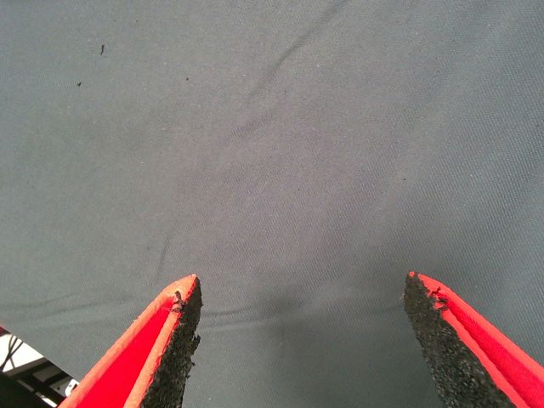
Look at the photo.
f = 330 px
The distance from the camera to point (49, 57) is 18 centimetres.
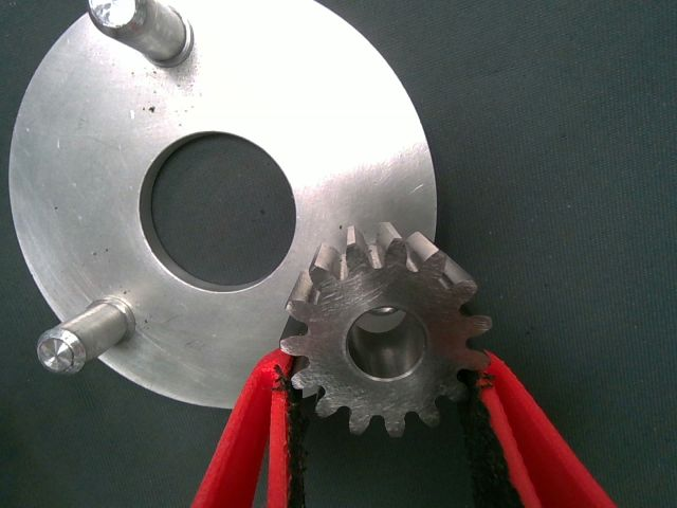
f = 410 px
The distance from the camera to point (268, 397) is 8 centimetres.
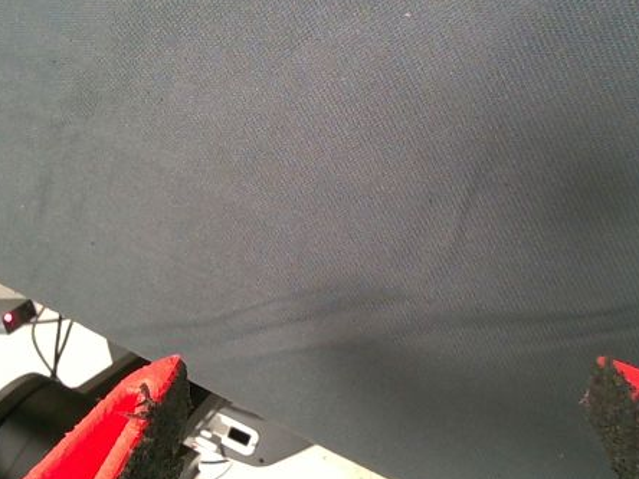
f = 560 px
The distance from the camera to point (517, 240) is 14 centimetres.
